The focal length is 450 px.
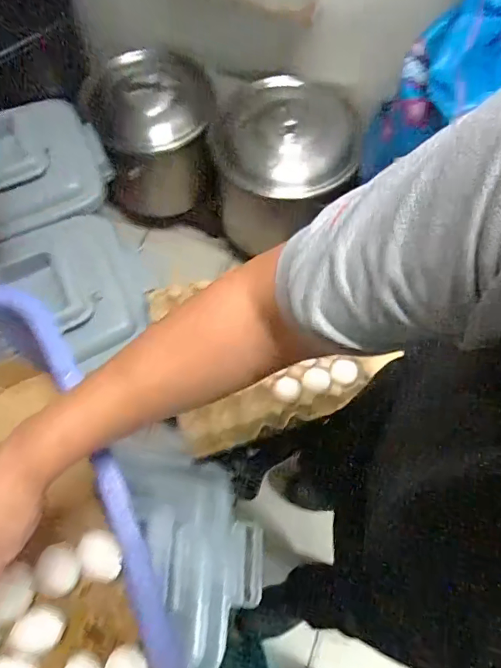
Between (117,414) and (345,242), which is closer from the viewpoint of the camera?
(345,242)

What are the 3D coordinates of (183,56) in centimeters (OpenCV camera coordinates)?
(-18.1, -75.2, 122.0)

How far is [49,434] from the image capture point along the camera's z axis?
1.113 ft

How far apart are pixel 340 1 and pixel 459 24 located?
0.332 metres

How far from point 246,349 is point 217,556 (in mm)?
504

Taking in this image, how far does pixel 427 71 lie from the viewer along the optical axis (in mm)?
882

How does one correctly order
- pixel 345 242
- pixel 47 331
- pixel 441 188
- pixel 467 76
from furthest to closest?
1. pixel 467 76
2. pixel 47 331
3. pixel 345 242
4. pixel 441 188

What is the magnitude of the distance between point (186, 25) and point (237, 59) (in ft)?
0.535

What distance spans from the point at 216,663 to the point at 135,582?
1.178ft

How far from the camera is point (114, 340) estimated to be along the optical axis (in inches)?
29.85

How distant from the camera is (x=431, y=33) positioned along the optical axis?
89.3cm

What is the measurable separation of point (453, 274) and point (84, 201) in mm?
902

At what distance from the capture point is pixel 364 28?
1.141 metres

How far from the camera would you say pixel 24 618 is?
0.463 meters

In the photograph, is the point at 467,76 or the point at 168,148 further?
the point at 168,148

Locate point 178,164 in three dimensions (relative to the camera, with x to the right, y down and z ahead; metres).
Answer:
(-0.195, -0.458, 1.217)

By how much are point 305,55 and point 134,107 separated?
0.483m

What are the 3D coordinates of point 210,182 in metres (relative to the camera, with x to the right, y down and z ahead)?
(-0.112, -0.426, 1.264)

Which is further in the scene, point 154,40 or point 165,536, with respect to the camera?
point 154,40

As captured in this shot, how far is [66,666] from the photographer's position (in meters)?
0.453

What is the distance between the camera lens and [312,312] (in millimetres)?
267

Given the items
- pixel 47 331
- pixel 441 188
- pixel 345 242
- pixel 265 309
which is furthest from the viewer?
pixel 47 331

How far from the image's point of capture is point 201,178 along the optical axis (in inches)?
49.40
